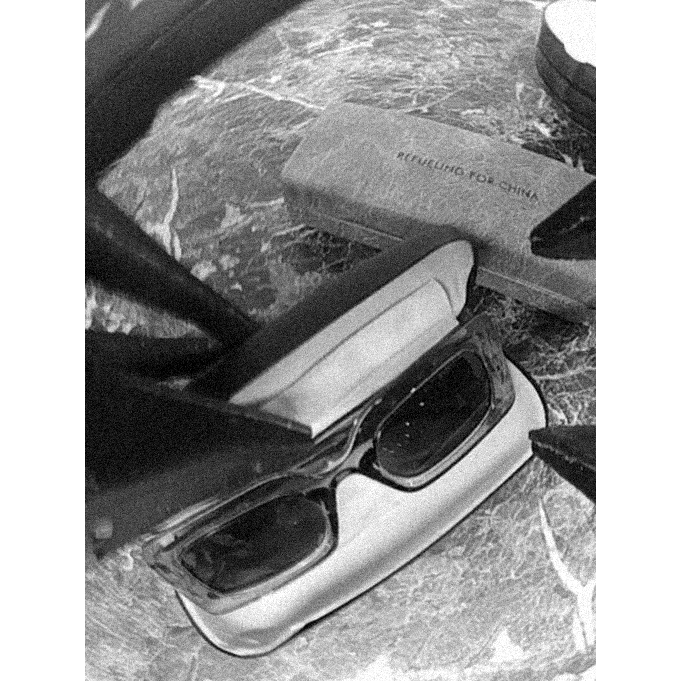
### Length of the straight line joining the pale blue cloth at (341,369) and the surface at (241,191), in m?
Straight line: 0.152 m.

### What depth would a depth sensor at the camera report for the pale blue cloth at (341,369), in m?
I'd say 0.122 m.

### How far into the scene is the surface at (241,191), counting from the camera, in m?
0.231 m or so.

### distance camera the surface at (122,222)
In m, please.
About 0.092 m.

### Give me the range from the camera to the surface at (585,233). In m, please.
Estimated at 0.075 m.

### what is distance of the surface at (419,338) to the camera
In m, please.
The surface at (419,338) sits about 0.136 m away.

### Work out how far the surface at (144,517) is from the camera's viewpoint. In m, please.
Estimated at 0.090 m.

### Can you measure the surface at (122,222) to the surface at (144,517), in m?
Just about 0.070 m.

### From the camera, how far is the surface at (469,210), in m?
The camera is 0.174 m from the surface at (469,210).

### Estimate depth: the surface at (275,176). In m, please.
0.233 m or so.

